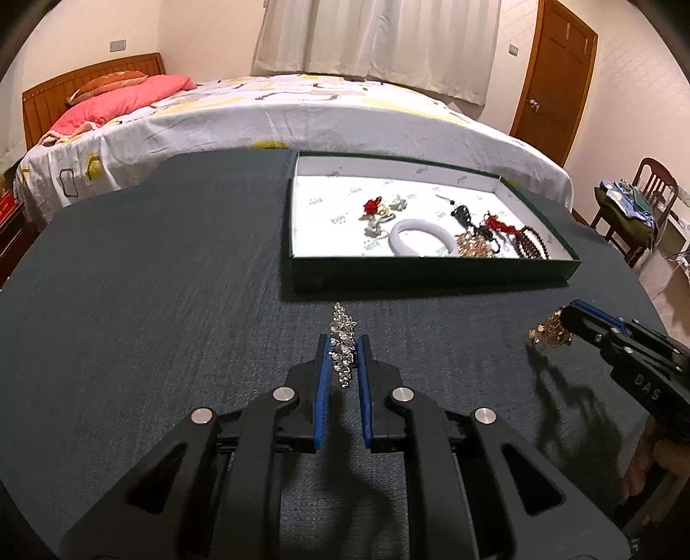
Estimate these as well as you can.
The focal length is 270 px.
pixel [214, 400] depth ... 13cm
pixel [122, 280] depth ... 18cm
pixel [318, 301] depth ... 19cm
